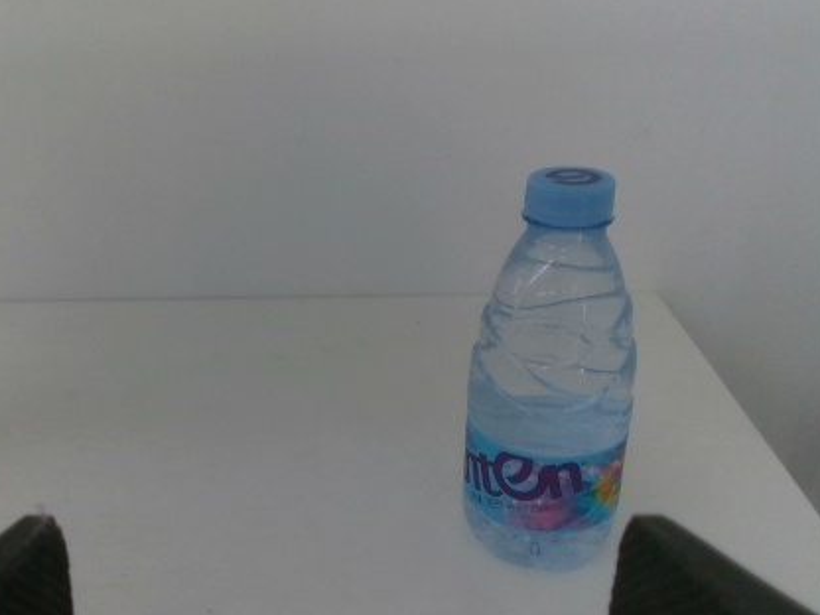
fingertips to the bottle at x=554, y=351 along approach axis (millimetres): 210
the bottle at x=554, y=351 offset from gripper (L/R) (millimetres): right by 89
